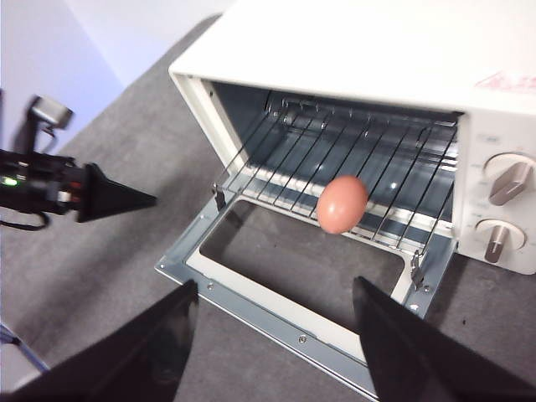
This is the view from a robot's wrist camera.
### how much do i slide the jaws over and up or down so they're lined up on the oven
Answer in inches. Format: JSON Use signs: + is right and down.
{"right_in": 2.9, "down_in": -1.9}

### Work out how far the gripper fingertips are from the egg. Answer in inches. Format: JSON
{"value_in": 9.4}

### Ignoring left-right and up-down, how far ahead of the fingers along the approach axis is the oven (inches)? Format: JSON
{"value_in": 7.2}

